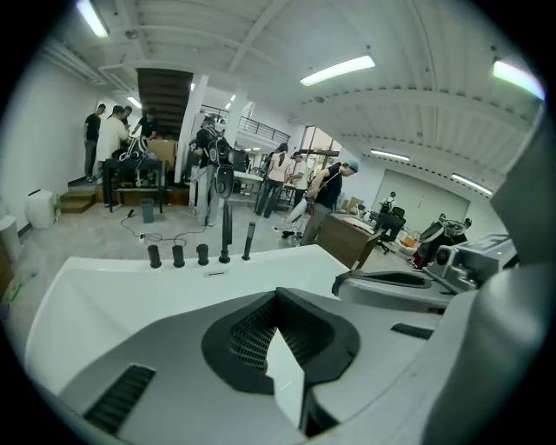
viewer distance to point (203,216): 184 cm.
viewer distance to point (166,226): 148 cm.
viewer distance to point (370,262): 223 cm.
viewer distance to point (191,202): 191 cm.
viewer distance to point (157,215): 164 cm.
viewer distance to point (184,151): 217 cm.
